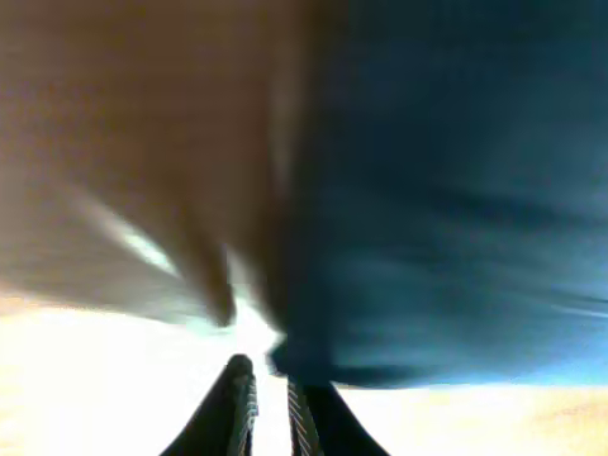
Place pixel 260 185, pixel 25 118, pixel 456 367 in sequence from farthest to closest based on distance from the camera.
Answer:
pixel 456 367
pixel 260 185
pixel 25 118

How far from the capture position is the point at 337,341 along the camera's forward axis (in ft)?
0.37

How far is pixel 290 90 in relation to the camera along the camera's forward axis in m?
0.07

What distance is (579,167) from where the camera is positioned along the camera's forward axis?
103 millimetres

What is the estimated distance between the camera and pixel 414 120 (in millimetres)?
82

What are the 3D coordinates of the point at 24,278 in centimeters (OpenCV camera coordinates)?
(-5.2, 0.9, 7.2)

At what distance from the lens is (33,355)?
82 mm

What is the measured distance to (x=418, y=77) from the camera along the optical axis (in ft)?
0.25

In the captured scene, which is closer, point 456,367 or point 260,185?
point 260,185

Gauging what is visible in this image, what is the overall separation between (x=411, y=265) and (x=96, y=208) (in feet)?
0.24

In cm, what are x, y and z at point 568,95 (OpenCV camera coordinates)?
(5.5, -2.8, 9.0)

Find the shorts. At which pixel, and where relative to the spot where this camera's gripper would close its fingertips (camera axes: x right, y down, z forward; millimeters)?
[470,190], offset (47, -42, 2)

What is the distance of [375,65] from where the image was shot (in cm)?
7.3

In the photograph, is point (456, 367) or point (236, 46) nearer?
point (236, 46)

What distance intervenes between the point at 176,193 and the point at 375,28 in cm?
4.4

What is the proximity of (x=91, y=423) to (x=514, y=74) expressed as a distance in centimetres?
12.5

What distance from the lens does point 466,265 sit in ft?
0.37

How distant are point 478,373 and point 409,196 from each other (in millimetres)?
88
